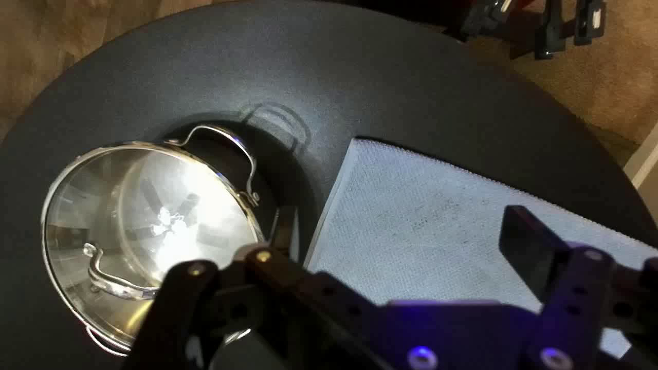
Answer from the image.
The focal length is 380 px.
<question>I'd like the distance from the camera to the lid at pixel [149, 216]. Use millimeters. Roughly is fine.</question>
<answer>514 mm</answer>
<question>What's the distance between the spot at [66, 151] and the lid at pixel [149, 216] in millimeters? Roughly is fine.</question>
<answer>142 mm</answer>
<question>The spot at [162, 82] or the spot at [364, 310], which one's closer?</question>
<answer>The spot at [364, 310]</answer>
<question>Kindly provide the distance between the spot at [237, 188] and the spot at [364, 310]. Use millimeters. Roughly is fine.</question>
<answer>315 mm</answer>
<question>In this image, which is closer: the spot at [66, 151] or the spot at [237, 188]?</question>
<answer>The spot at [237, 188]</answer>
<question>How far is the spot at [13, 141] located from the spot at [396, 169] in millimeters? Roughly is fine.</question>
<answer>518 mm</answer>
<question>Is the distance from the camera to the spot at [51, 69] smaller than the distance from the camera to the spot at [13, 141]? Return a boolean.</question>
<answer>False</answer>
